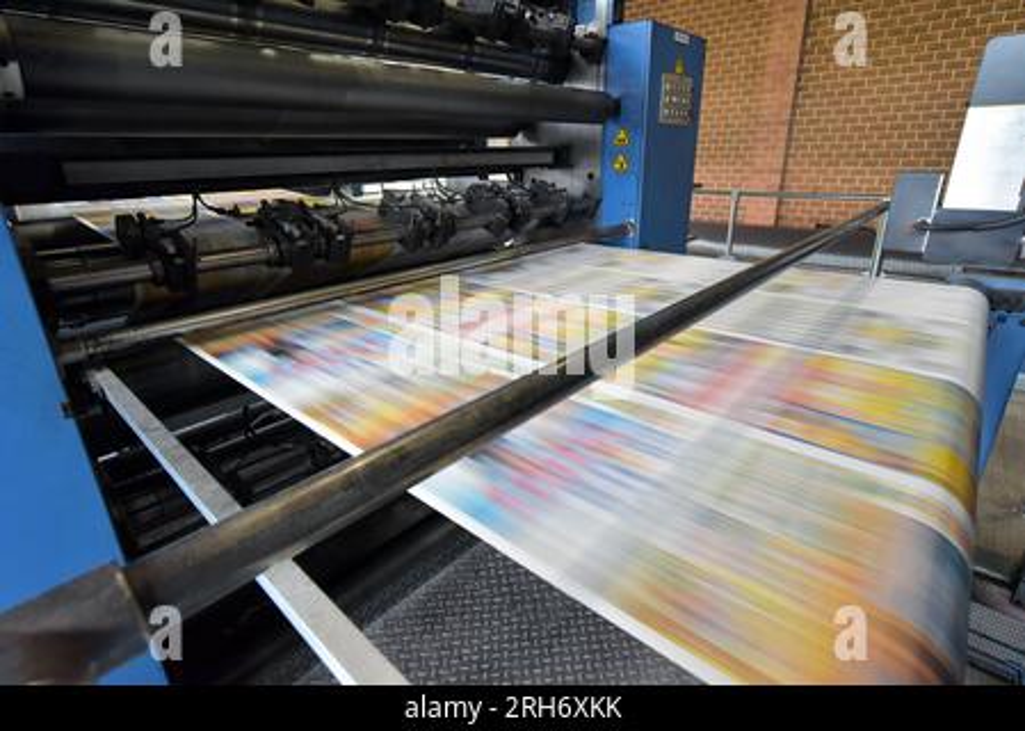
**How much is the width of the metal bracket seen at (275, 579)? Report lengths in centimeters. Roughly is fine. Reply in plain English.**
A grasp on the metal bracket seen at (275, 579) requires a jaw opening of about 6 cm.

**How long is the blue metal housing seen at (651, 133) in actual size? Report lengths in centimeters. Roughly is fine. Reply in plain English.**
End to end, the blue metal housing seen at (651, 133) spans about 106 cm.

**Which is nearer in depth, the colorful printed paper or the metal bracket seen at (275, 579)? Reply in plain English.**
In the comparison between the colorful printed paper and the metal bracket seen at (275, 579), the closer to the camera is the metal bracket.

